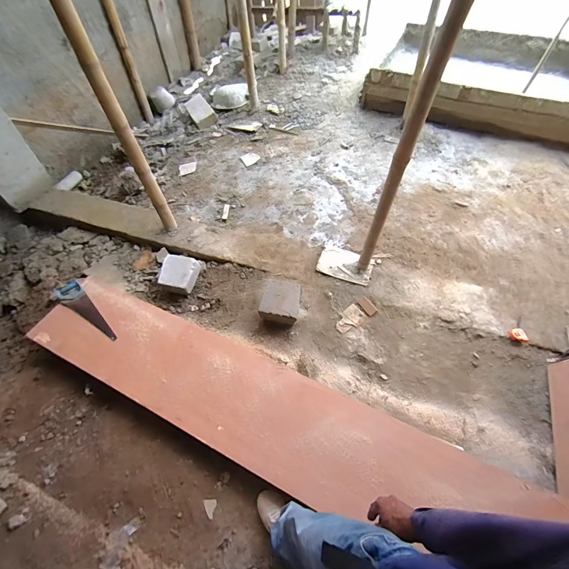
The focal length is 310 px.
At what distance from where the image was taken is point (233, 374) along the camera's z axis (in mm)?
1375

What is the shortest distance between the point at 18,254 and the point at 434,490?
2.569m

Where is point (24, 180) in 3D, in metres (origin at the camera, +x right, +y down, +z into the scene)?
(-1.705, -0.683, 2.048)

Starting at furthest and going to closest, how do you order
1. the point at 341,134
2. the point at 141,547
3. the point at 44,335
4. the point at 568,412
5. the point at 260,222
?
the point at 341,134 → the point at 260,222 → the point at 44,335 → the point at 568,412 → the point at 141,547

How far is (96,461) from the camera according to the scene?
1.275 metres

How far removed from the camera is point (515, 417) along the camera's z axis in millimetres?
1326

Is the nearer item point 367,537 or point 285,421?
point 367,537

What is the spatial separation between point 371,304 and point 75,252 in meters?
1.821

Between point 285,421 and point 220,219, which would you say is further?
point 220,219

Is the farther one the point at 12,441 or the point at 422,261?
the point at 422,261

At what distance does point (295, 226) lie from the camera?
1.967m

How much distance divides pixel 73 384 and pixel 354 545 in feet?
4.835

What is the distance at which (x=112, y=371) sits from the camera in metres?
1.411

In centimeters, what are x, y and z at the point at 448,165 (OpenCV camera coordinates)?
(117.1, -85.4, 223.2)

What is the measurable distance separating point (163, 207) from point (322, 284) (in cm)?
101.6

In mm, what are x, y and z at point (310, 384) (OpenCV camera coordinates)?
(112, 426, 1324)

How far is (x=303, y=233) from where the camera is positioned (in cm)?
194.1

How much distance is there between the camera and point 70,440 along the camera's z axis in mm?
1328

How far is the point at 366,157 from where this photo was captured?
231.8 centimetres

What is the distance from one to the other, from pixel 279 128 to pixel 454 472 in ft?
8.168

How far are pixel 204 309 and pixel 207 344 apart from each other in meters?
0.294

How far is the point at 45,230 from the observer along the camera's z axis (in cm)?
211.2

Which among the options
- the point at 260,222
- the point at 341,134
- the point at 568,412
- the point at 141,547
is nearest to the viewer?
the point at 141,547
